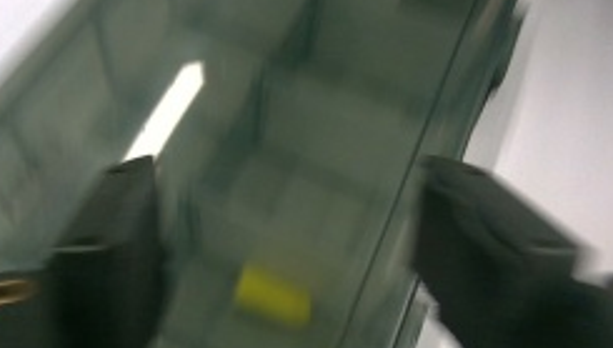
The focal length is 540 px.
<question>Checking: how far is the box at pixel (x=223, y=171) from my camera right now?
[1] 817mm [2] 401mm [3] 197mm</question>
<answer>3</answer>
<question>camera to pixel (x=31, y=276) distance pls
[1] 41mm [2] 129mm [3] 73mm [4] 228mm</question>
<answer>3</answer>
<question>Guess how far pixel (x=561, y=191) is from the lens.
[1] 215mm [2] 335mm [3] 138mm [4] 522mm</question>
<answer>1</answer>
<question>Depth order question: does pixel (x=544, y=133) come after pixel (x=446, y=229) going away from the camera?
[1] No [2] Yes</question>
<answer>2</answer>
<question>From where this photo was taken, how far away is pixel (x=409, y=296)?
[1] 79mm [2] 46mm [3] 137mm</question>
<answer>3</answer>
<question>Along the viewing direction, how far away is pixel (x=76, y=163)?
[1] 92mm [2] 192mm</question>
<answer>2</answer>
